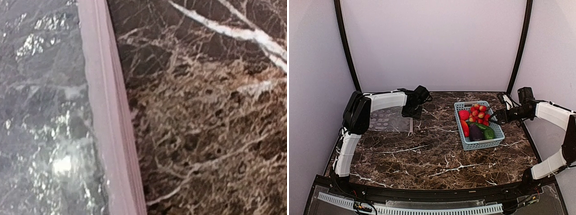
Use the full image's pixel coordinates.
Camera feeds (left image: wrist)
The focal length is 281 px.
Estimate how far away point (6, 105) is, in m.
0.149
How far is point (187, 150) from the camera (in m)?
0.123
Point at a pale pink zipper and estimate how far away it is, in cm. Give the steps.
Position in the image: (114, 127)
Opposite edges: (96, 140), (133, 134)
Size in the image = √((133 - 96)² + (140 - 134)²) = 37 px
Physical size ≈ 1.8 cm
Distance from the camera = focal length · physical size / size in the image = 281 · 1.8 / 37 = 13.7 cm
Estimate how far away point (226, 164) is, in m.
0.118
